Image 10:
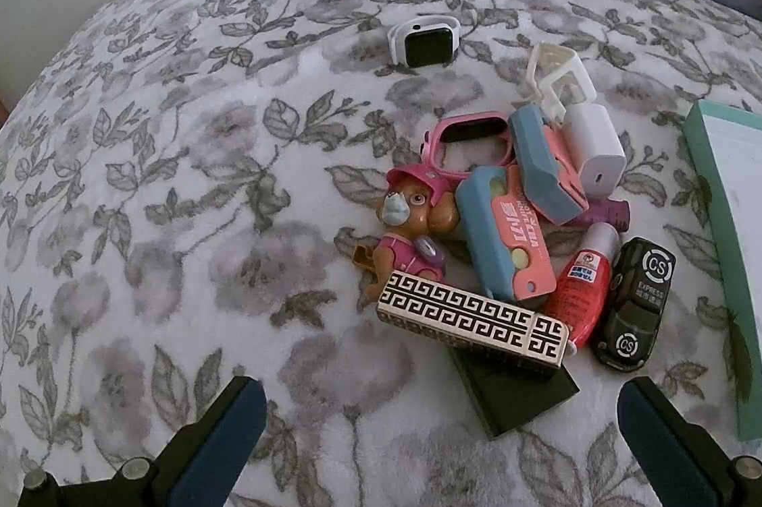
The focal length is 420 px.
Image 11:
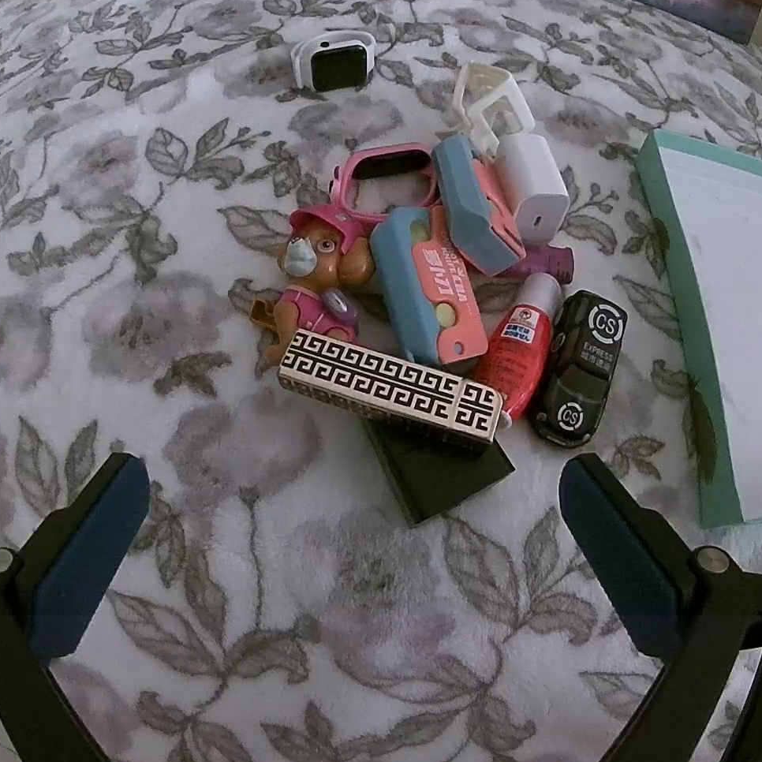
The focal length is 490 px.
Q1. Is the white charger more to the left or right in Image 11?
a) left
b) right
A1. b

